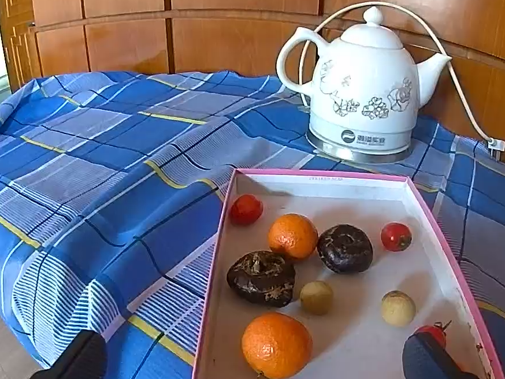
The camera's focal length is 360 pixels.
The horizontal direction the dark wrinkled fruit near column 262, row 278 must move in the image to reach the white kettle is right.
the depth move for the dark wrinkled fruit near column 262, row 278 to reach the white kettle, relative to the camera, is farther
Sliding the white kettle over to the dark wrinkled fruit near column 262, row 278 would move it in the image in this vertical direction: down.
